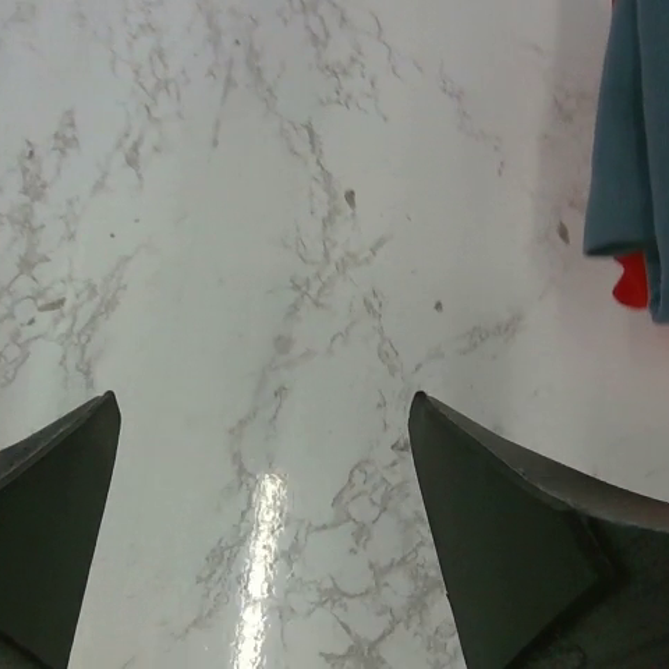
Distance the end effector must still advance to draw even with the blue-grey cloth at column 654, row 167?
About 7.4 cm.

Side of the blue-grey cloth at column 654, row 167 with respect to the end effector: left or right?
Right.

